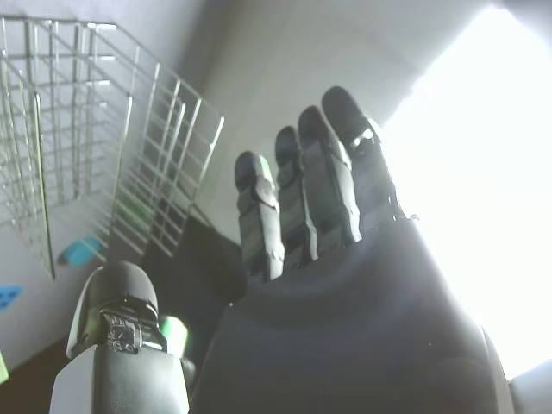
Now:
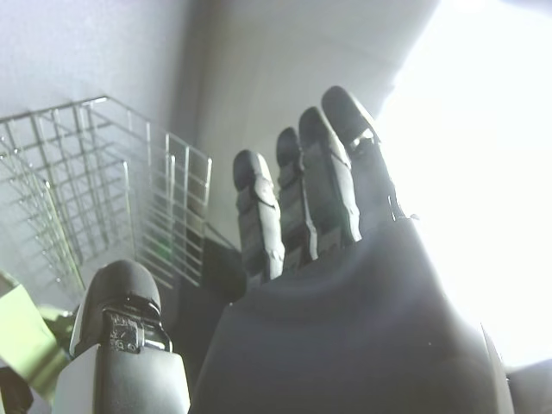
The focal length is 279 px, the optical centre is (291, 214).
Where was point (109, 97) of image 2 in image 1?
[119, 26]
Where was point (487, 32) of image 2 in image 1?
[510, 59]
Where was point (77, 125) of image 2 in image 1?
[75, 47]
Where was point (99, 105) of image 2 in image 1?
[106, 32]
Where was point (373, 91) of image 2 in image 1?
[390, 92]
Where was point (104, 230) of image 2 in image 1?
[78, 177]
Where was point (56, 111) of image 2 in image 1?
[56, 24]
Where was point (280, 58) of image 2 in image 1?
[306, 35]
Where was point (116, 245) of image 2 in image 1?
[87, 196]
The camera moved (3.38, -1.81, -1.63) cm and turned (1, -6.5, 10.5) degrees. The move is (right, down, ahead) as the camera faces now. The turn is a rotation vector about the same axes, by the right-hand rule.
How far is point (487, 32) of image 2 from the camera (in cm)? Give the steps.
Match in image 1: (510, 59)
Lens distortion: small
With the camera's turn undone = (510, 59) rotated by (-1, 6.5, -10.5) degrees = (527, 7)
Parallax in x = 527 - 487 = 40 px
Pixels from centre = 527 - 291 = 236 px
Depth = (focal length × move right - pixels from centre × move ahead) / parallax = (279 × 3.38 - 236 × (-1.63)) / 40 = (943.02 - (-384.68)) / 40 = 1327.7 / 40 = 33.2 cm
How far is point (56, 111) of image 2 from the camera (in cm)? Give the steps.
Match in image 1: (56, 24)
Lens distortion: too large to triangulate
Depth ≈ 26.6 cm
